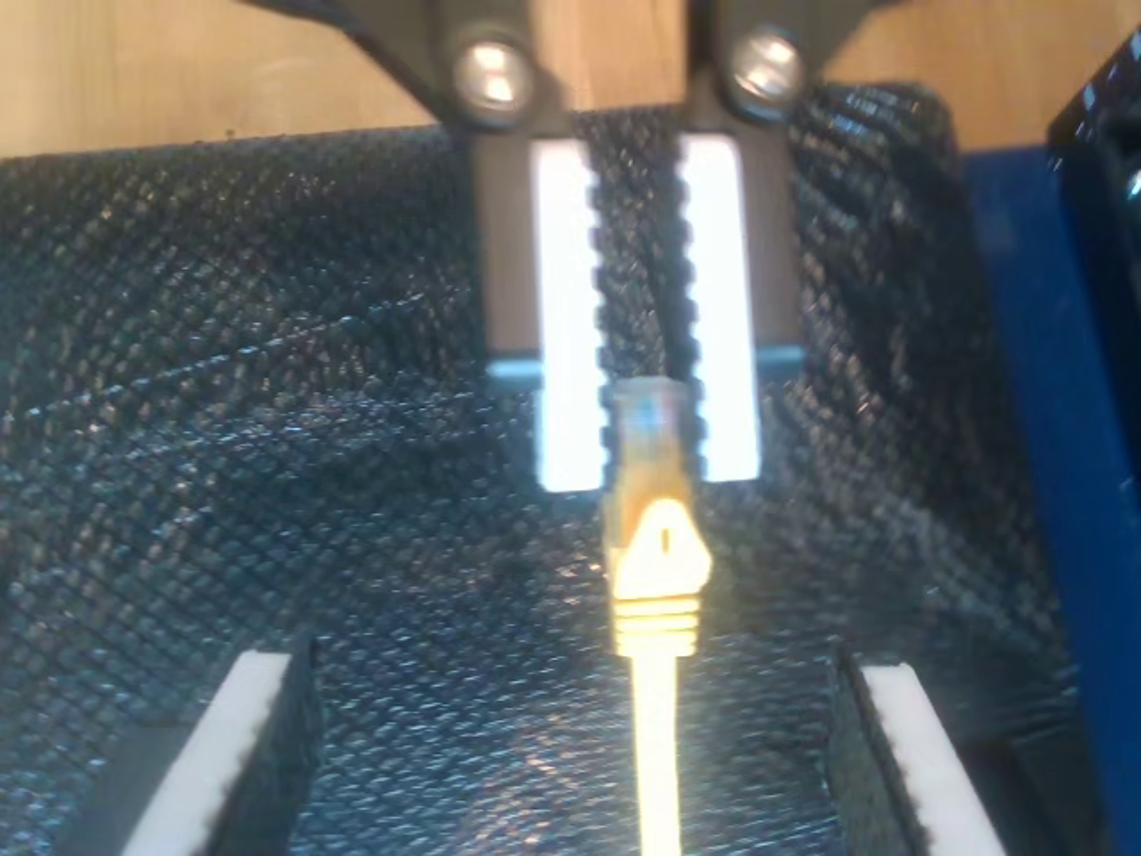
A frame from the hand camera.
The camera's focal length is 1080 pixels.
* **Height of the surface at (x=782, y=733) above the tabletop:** 5.3 centimeters.
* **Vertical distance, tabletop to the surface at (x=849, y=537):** 5.4 centimeters.
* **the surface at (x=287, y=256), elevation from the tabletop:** 9.1 centimeters.
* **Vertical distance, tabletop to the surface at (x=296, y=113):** 0.0 centimeters.
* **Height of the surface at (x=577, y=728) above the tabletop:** 6.1 centimeters.
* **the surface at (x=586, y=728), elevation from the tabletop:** 6.1 centimeters.
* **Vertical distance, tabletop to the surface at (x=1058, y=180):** 0.0 centimeters.
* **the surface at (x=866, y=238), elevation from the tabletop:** 6.2 centimeters.
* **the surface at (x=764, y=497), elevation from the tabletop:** 5.9 centimeters.
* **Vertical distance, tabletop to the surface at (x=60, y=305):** 9.7 centimeters.
